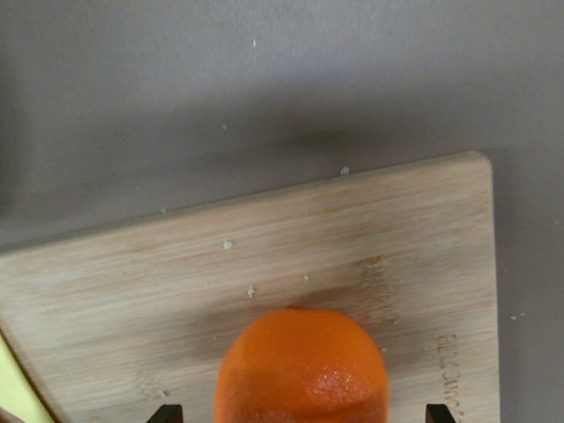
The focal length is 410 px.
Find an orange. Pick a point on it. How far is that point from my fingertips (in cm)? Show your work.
Where the fingertips would meet: at (305, 413), depth ~ 16.4 cm
Orange: at (301, 406), depth ~ 14.7 cm
Ahead = object depth - fingertip depth = 14.7 - 16.4 = -1.7 cm
Right of the fingertips ~ -0.1 cm
Down from the fingertips ~ -0.9 cm
Total distance = sqrt(ahead**2 + right**2 + down**2) = sqrt((-1.7)**2 + (-0.1)**2 + (-0.9)**2) = 1.9 cm
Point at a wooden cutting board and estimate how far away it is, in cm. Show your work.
Location: (122, 317)
Opposite edges: (45, 401), (495, 320)
Span in pixels = sqrt((495 - 45)**2 + (401 - 320)**2) = 457 px
Real span ~ 23.0 cm
Depth = focal length * real span / span in pixels = 410 * 23.0 / 457 = 20.6 cm
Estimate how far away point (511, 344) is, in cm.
22.4
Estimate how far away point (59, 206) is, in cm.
18.1
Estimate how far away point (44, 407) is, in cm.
21.0
